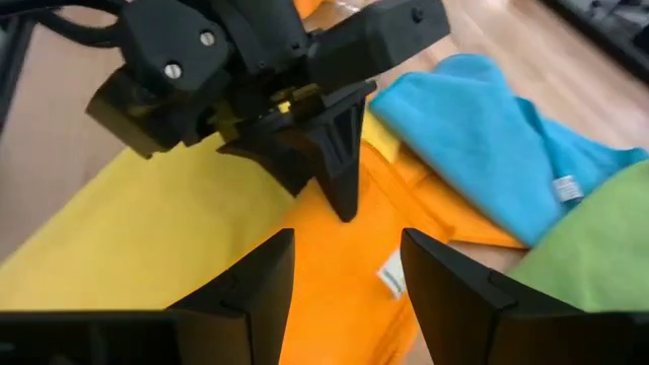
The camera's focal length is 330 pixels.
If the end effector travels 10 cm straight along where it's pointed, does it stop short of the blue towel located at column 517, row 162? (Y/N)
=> Y.
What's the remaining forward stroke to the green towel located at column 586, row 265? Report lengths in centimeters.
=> Roughly 11.2 cm.
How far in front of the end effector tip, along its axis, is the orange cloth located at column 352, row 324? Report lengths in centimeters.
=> Roughly 6.1 cm.
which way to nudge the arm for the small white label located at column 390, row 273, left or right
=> Right.
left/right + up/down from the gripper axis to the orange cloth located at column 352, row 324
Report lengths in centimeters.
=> Right: 0.6 cm, down: 9.4 cm.
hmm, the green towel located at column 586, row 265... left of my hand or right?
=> Right.
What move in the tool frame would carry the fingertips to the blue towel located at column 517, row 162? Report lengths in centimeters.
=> Right: 15.6 cm, down: 2.7 cm, forward: 17.9 cm.
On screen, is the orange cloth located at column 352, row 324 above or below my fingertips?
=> Below.
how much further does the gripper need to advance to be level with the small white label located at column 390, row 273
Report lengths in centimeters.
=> Roughly 8.5 cm.
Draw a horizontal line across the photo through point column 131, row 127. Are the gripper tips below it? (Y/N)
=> Y.
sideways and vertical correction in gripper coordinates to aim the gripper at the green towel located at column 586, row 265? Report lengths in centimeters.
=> Right: 18.4 cm, down: 8.7 cm.
